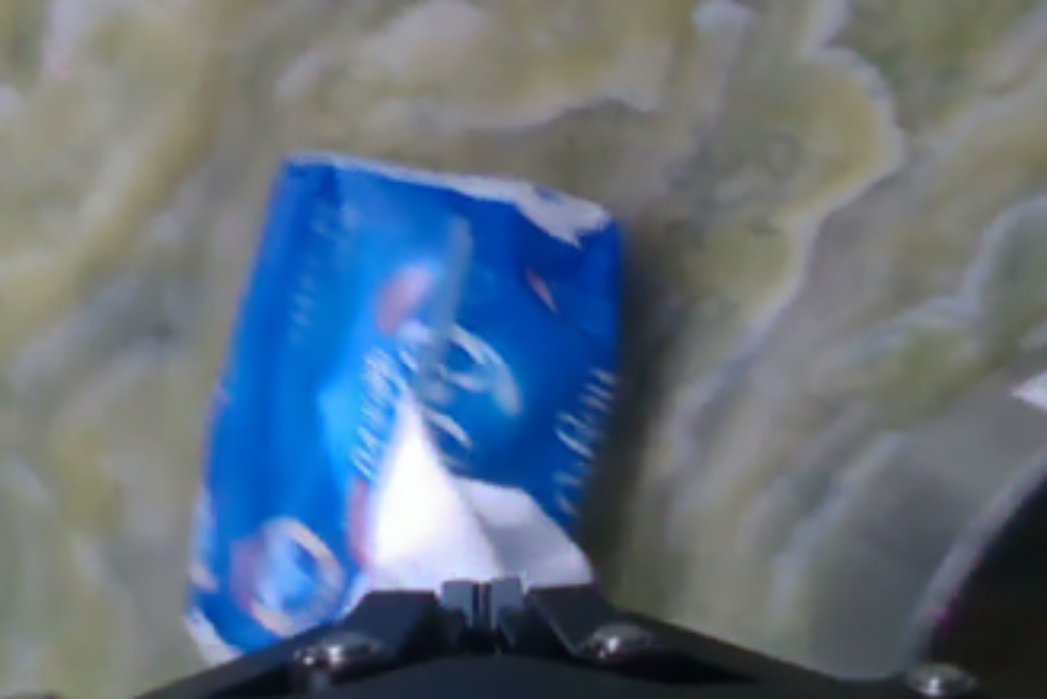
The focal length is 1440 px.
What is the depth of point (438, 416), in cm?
38.4
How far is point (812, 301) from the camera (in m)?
0.439
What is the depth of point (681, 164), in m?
0.435
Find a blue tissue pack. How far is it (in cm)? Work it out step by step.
Pixel: (429, 292)
Edge pixels: (217, 395), (596, 454)
Span in pixels = √((596 − 217)² + (454 − 395)²) = 384 px
True span ≈ 10.8 cm
Depth = focal length × true span ÷ span in pixels = 1440 × 10.8 ÷ 384 = 40.5 cm
